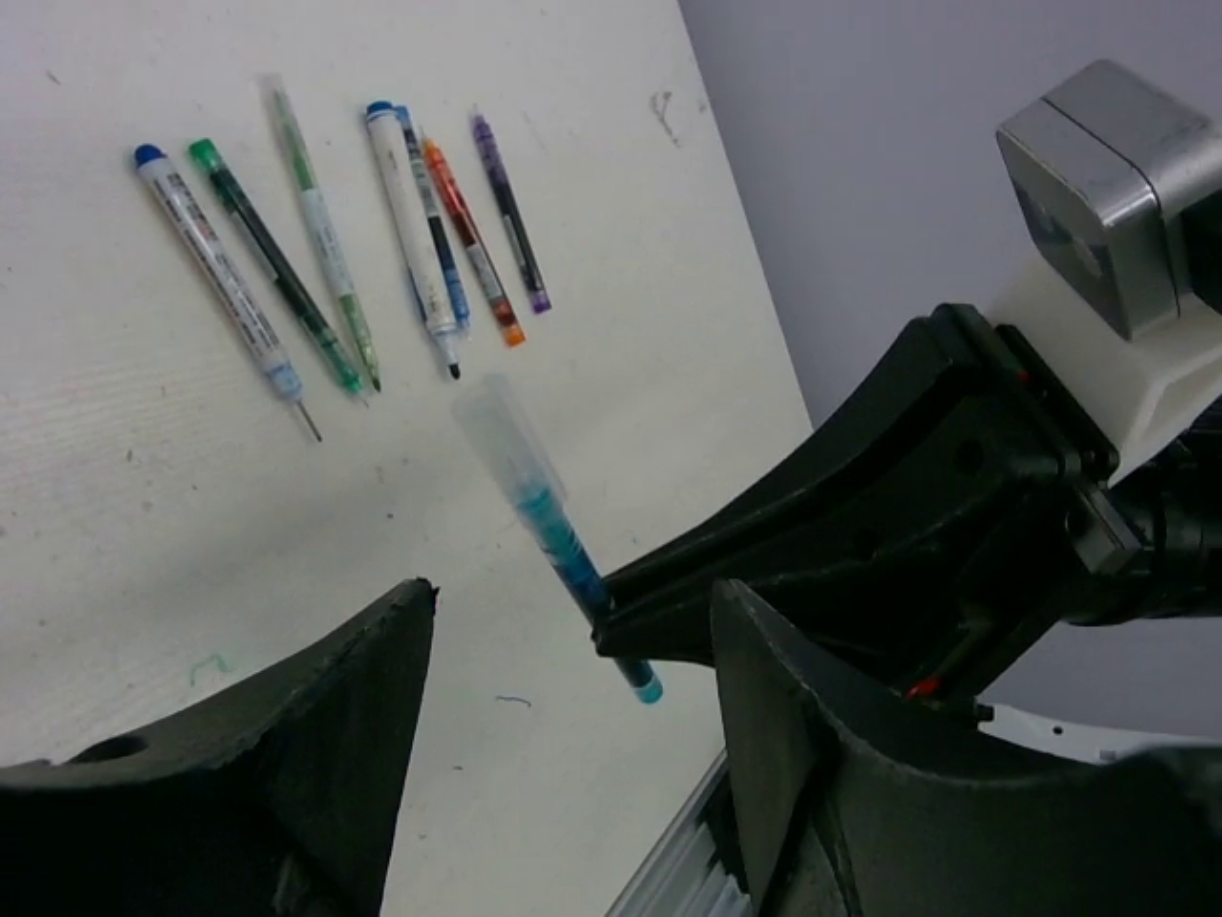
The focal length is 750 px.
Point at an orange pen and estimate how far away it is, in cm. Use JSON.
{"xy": [455, 205], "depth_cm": 39.1}
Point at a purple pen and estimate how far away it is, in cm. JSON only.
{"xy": [485, 142], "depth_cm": 42.0}
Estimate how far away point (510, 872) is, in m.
0.36
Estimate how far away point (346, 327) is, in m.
0.33
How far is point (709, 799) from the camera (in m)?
0.48
